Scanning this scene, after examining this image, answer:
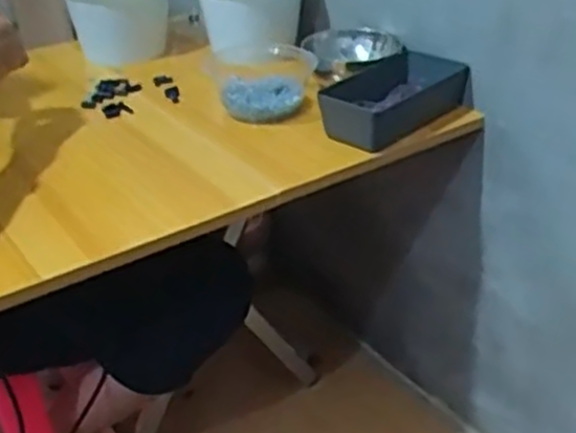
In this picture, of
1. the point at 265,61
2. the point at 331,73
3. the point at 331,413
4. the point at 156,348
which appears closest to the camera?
the point at 156,348

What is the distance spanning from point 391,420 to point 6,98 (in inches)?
28.57

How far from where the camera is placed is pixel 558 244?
92.0 centimetres

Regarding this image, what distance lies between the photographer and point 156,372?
92.6cm

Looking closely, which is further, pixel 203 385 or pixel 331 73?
pixel 203 385

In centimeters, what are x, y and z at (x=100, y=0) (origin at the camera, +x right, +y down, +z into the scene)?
(-26.1, -29.9, 108.4)

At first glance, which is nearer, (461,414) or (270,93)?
(270,93)

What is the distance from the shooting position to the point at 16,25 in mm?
2134

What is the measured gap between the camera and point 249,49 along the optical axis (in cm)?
109.3

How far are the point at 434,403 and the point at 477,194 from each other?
402 millimetres

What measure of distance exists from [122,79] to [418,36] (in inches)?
15.40

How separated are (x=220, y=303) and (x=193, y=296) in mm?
58

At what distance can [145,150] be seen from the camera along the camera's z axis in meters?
0.924

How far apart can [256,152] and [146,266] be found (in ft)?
0.739

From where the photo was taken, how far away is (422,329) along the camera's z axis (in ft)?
3.986

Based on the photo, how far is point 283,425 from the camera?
121.8 centimetres

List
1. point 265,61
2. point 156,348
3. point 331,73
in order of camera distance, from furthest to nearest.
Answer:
point 265,61 → point 331,73 → point 156,348

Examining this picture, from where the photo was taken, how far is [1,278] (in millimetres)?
696

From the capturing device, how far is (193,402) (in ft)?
4.040

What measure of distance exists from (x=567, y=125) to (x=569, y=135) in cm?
1.2

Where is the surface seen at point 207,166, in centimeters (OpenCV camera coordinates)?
(-9.4, -5.9, 91.3)

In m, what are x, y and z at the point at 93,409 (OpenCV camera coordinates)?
(-0.228, 0.226, 0.912)
